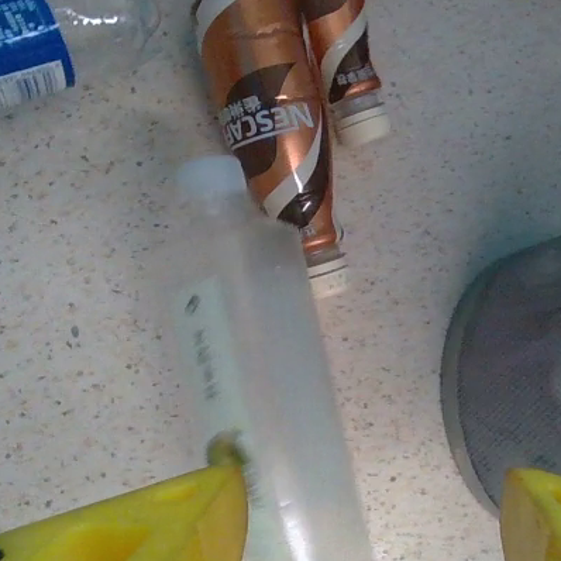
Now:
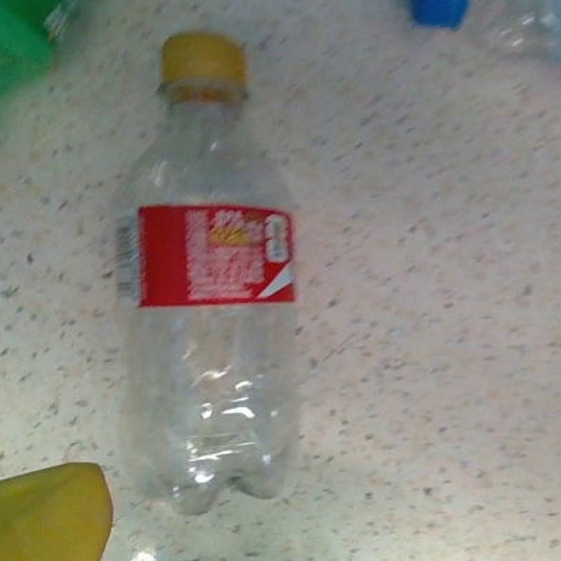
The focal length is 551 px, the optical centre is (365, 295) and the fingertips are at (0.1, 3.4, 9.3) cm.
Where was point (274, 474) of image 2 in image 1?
out of view
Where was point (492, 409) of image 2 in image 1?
[95, 455]
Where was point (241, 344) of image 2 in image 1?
out of view
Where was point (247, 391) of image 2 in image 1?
out of view
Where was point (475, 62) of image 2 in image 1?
out of view
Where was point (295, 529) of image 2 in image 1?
out of view
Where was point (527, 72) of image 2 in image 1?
out of view
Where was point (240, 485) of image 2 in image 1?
out of view
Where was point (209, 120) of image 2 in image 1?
out of view
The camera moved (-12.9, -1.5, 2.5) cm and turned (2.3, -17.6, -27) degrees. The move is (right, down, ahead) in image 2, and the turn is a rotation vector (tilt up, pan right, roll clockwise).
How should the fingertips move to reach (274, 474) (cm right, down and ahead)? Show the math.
Match in image 1: out of view, so can't triangulate
Depth ≈ 18.2 cm
Right of the camera = (x - centre x) * depth / focal length = (274 - 365) * 18.2 / 551 = -3.0 cm
Down from the camera = (y - centre y) * depth / focal length = (474 - 295) * 18.2 / 551 = 5.9 cm
From the fingertips = (right, down, depth) - fingertips = (-3.0, 5.9, 18.2) - (0.1, 3.4, 9.3) = (-3.1, 2.5, 8.9) cm
Between the fingers? no
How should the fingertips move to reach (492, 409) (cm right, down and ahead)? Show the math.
Match in image 1: (95, 455)
Lens distortion: small
With the camera's turn undone = (95, 455) rotated by (-2.3, 17.6, 27) degrees = (234, 370)
Shift in x = 234 - 492 = -258 px
Pixels from centre = 234 - 365 = -131 px
Depth = (focal length * move right - pixels from centre * move ahead) / shift = (551 * (-12.9) - (-131) * 2.5) / (-258) = (-7107.9 - (-327.5)) / (-258) = -6780.4 / (-258) = 26.3 cm
Right of the camera = (x - centre x) * depth / focal length = (492 - 365) * 26.3 / 551 = 6.1 cm
Down from the camera = (y - centre y) * depth / focal length = (409 - 295) * 26.3 / 551 = 5.4 cm
From the fingertips = (right, down, depth) - fingertips = (6.1, 5.4, 26.3) - (0.1, 3.4, 9.3) = (6.0, 2.0, 17.0) cm
Between the fingers? no
